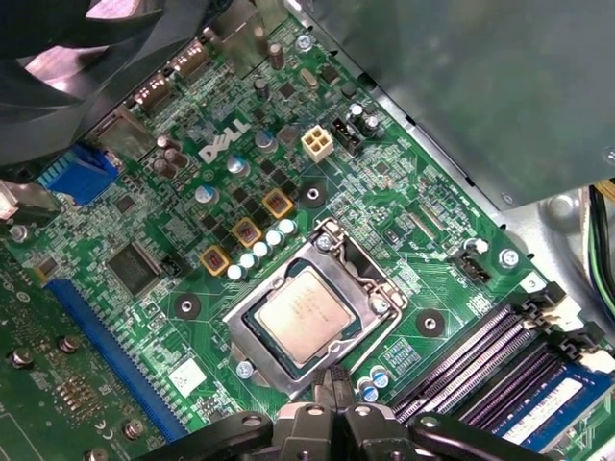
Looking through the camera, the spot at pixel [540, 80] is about 10.0 centimeters away.
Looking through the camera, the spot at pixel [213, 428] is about 9.5 centimeters away.
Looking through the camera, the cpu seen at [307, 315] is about 15.9 centimeters away.
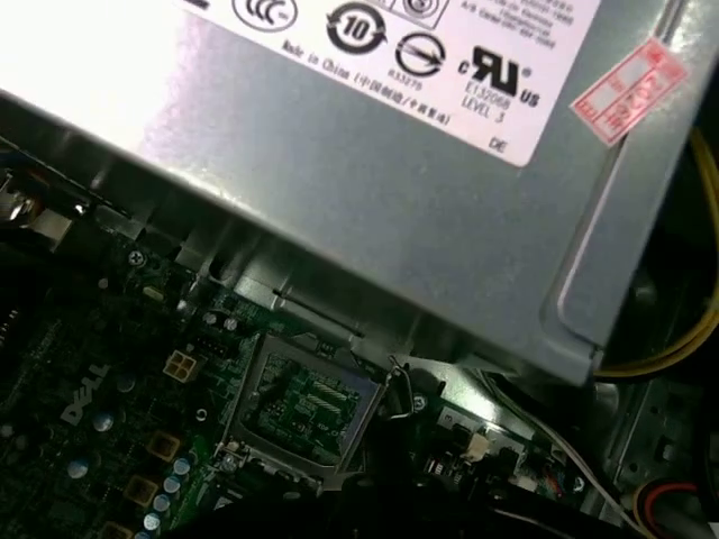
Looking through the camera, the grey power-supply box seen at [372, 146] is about 5.0 centimeters away.
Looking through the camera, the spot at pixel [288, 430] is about 18.0 centimeters away.
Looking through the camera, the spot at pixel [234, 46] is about 5.1 centimeters away.
